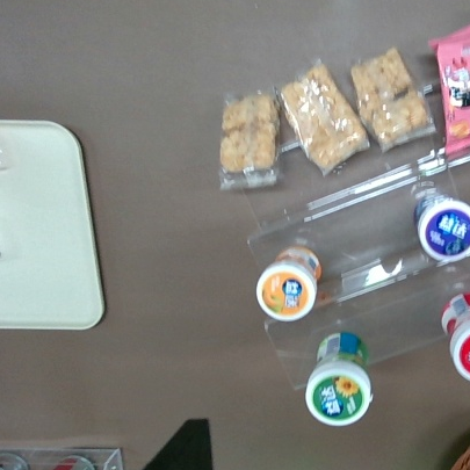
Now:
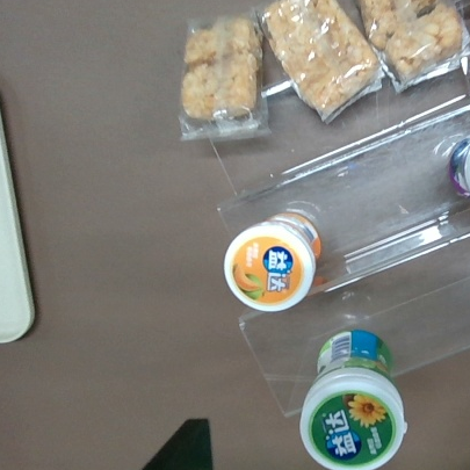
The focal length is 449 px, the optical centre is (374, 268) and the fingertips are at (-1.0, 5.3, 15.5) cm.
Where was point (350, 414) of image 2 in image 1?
[336, 389]
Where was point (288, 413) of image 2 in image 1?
[297, 387]
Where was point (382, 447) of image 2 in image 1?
[356, 409]
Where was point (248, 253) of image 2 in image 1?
[273, 283]
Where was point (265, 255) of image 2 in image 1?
[283, 284]
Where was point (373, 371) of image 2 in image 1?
[352, 362]
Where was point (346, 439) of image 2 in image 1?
[334, 404]
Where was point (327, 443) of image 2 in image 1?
[322, 406]
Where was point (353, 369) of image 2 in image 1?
[339, 361]
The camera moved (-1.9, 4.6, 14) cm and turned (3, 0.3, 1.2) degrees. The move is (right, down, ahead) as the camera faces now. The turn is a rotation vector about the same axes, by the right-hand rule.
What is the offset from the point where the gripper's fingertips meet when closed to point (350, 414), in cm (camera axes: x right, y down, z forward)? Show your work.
Match in image 1: (336, 389)
Lens distortion: small, but the shift is too small to rely on once the turn is undone
Depth ≈ 22.8 cm
Right of the camera = (x − centre x) × depth / focal length = (350 − 374) × 22.8 / 449 = -1.2 cm
Down from the camera = (y − centre y) × depth / focal length = (414 − 268) × 22.8 / 449 = 7.4 cm
From the fingertips = (right, down, depth) − fingertips = (-1.2, 7.4, 22.8) − (-1.0, 5.3, 15.5) = (-0.2, 2.1, 7.3) cm
Would the fingertips close on that exact spot? no
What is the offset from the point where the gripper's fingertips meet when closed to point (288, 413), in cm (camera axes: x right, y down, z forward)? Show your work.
Match in image 1: (297, 387)
Lens distortion: small
Corrected for the turn = (297, 387) rotated by (-3, -0.3, -1.2) degrees = (296, 414)
Disparity in x = 296 − 288 = 8 px, too small to triangulate
Depth ≈ 32.3 cm
Right of the camera = (x − centre x) × depth / focal length = (288 − 374) × 32.3 / 449 = -6.2 cm
Down from the camera = (y − centre y) × depth / focal length = (413 − 268) × 32.3 / 449 = 10.4 cm
From the fingertips = (right, down, depth) − fingertips = (-6.2, 10.4, 32.3) − (-1.0, 5.3, 15.5) = (-5.2, 5.1, 16.8) cm
Would the fingertips close on that exact spot? no
